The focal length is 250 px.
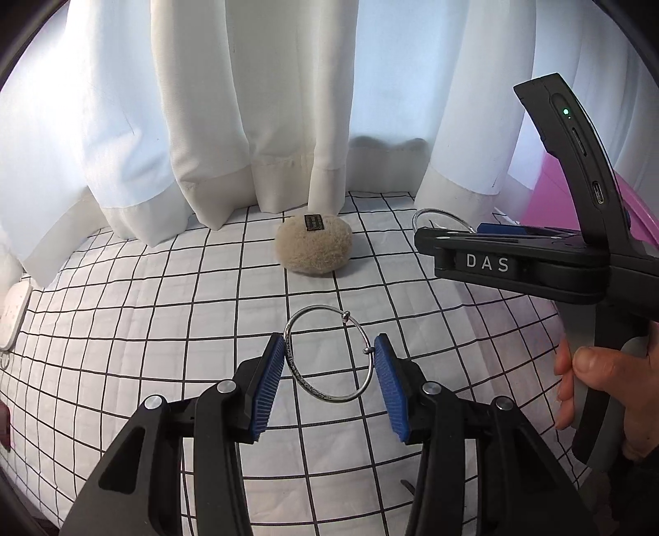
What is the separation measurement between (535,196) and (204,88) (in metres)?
0.405

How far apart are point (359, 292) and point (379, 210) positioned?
0.139m

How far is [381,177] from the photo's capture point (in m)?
0.339

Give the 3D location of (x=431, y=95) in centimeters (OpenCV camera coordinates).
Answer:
(13.0, -22.9, 24.3)

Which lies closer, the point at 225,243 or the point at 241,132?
the point at 241,132

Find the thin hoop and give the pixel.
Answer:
(330, 357)

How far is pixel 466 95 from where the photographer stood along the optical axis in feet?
0.608

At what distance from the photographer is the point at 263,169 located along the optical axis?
0.879ft

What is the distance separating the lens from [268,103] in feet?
0.690

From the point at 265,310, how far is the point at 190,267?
10.8 cm

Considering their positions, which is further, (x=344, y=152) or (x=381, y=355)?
(x=344, y=152)

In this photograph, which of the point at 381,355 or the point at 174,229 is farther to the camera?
the point at 174,229

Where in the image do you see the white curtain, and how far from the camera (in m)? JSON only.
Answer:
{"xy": [255, 107], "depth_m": 0.211}

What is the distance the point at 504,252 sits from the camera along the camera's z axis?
87 millimetres

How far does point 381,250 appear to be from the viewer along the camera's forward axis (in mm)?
277

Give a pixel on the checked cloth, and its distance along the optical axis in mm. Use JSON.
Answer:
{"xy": [165, 330], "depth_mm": 201}

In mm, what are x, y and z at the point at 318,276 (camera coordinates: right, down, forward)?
(-11, 1, 250)

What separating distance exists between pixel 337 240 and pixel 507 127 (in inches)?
8.79

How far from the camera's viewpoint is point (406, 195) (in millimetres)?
359

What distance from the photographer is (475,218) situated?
28.3cm
